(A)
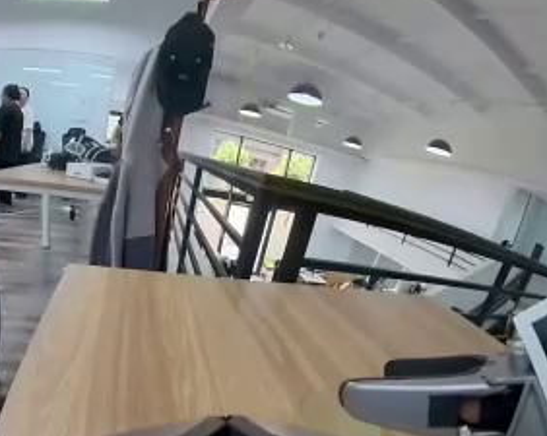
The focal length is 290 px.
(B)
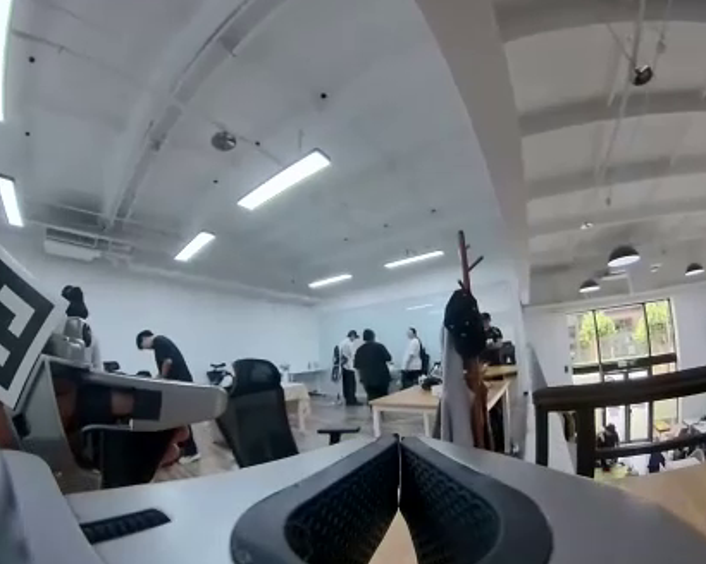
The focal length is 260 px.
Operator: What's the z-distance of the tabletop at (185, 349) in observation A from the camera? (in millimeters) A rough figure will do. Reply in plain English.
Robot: The distance between the lens and the tabletop at (185, 349) in observation A is 372 mm.
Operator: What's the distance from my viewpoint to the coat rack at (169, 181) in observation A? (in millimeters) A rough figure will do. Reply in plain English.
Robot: Relative to the camera, the coat rack at (169, 181) in observation A sits at a depth of 895 mm.
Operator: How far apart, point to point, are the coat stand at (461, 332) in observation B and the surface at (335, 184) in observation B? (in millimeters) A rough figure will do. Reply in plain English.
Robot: The distance separating the coat stand at (461, 332) in observation B and the surface at (335, 184) in observation B is roughly 3323 mm.
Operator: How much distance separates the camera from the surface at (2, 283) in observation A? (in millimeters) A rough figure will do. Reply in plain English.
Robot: The surface at (2, 283) in observation A appears at a camera distance of 1395 mm.
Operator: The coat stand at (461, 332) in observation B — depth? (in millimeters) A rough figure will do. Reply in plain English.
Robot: Relative to the camera, the coat stand at (461, 332) in observation B sits at a depth of 942 mm.
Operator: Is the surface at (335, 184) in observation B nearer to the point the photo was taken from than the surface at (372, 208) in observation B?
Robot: yes
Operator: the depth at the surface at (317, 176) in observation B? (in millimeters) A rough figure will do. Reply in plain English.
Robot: In camera coordinates, the surface at (317, 176) in observation B has a depth of 3552 mm.
